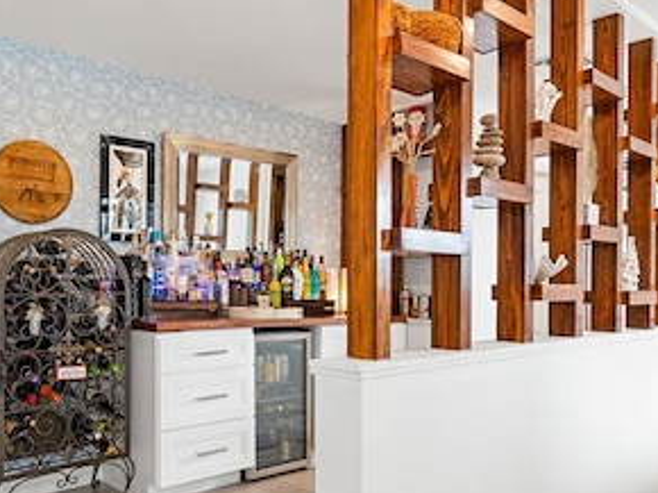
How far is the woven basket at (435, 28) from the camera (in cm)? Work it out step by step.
Opposite edges: (409, 16), (462, 37)
Actual size ≈ 16.7 cm
Size in the image = √((462 - 409)² + (37 - 16)²) = 57 px
Focal length ≈ 620 px
Distance from the camera = focal length · actual size / size in the image = 620 · 16.7 / 57 = 181.6 cm
